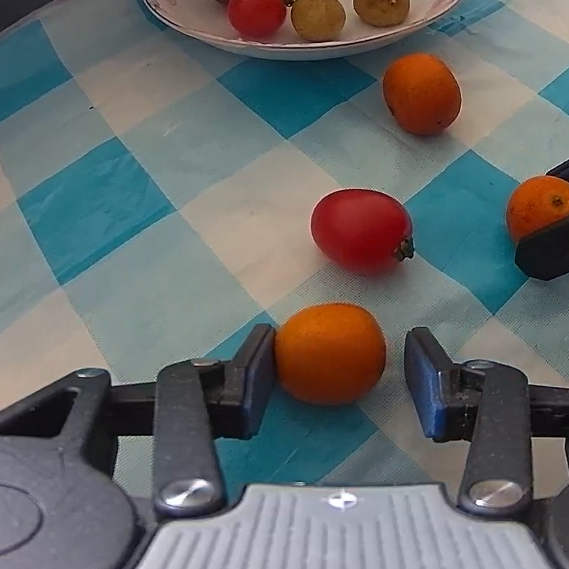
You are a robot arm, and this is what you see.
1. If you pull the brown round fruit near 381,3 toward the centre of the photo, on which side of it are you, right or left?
left
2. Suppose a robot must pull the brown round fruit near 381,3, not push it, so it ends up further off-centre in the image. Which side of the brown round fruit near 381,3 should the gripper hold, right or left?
right
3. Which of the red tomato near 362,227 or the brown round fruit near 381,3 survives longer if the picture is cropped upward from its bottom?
the brown round fruit
